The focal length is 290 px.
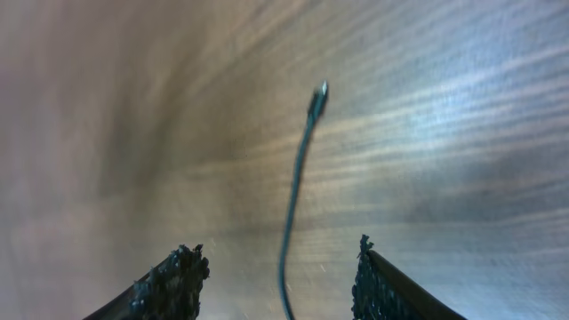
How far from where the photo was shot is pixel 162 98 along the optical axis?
34.6cm

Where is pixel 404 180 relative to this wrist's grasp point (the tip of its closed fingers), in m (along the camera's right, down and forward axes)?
(0.088, -0.019, 0.111)

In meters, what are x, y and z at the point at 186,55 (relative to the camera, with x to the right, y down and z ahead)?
(-0.105, -0.114, 0.317)

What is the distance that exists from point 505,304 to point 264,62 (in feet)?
0.823

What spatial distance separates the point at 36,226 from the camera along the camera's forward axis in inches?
23.89

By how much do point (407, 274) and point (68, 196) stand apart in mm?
563

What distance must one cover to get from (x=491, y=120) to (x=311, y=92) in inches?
4.95

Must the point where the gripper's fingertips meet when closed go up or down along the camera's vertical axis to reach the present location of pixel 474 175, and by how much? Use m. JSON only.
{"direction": "up", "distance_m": 0.024}

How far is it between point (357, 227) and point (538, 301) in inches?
4.44

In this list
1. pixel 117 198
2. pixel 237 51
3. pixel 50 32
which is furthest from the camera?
pixel 50 32

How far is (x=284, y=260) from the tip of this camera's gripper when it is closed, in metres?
0.182

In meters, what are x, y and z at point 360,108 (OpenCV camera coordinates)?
(0.060, -0.038, 0.218)

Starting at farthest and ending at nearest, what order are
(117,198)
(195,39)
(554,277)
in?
(117,198)
(195,39)
(554,277)

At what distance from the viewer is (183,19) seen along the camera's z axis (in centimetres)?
31.6

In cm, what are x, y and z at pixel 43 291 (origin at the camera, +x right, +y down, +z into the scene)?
(-51.4, 28.5, 61.6)

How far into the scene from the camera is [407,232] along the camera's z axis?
8.15 inches

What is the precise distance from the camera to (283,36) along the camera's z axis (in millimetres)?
250

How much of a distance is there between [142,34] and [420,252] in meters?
0.384

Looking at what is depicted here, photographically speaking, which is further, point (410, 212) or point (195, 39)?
point (195, 39)

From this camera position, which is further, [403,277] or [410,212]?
[410,212]

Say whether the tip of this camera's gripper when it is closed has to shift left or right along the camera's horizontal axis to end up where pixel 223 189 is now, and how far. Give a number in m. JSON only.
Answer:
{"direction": "left", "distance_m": 0.060}

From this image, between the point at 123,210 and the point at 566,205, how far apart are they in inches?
18.29

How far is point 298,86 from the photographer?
24.6 centimetres

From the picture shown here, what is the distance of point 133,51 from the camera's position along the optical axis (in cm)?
37.1

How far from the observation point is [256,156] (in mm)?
275

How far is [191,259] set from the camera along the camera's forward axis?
0.084 m

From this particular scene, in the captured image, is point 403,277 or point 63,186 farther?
point 63,186
